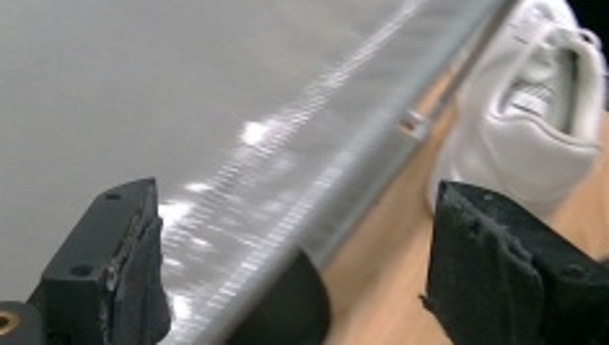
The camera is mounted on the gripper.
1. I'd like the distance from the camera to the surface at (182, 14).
19.4 centimetres.
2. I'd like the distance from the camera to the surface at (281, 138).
17.2 centimetres.
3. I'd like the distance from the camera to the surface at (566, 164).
34.5 centimetres.
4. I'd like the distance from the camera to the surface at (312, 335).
30.0 centimetres.
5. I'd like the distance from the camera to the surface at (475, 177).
37.2 centimetres.
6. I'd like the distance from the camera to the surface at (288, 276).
31.4 centimetres.
